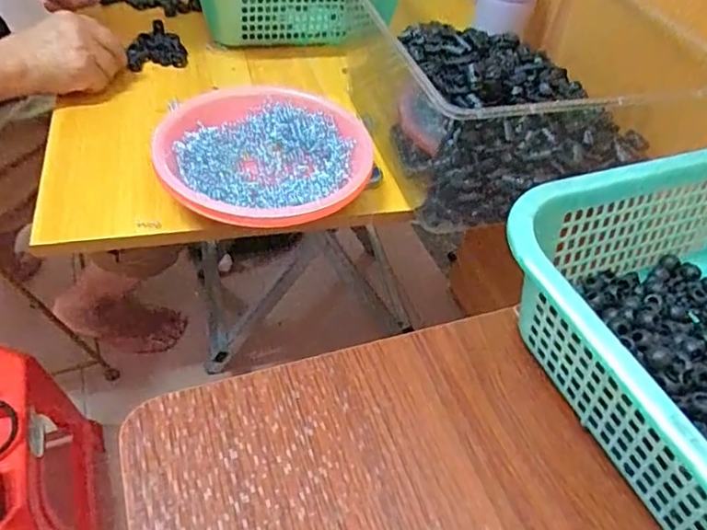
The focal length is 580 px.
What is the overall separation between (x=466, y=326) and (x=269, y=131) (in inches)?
11.45

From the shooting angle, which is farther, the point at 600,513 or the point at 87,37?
the point at 87,37

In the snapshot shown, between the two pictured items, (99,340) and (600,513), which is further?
(99,340)

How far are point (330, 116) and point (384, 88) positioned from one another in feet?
0.389

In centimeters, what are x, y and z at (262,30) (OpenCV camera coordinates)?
(-12.2, -31.4, 77.3)

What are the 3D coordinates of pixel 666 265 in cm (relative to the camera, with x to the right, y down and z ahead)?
(25.7, 0.0, 47.4)

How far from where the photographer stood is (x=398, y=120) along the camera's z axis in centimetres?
63.0

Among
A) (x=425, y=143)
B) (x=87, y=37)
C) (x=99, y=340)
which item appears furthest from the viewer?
(x=99, y=340)

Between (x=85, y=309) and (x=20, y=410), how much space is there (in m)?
0.280

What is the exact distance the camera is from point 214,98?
0.600 metres

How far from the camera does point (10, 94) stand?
2.057 ft

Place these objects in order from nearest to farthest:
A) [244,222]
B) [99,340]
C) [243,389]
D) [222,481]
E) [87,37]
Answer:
[222,481], [243,389], [244,222], [87,37], [99,340]

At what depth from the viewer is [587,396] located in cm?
35.2

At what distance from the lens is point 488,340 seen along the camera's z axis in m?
0.423

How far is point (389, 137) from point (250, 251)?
0.588 metres

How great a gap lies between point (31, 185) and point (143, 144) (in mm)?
137

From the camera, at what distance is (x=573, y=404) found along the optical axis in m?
0.367

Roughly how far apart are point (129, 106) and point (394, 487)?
0.537 metres

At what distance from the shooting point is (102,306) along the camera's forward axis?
35.80 inches

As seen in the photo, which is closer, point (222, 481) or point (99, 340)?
point (222, 481)

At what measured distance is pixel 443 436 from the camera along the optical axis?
364mm

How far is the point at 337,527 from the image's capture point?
31.9 cm

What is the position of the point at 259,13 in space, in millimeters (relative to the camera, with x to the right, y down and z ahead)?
(-123, -327, 749)
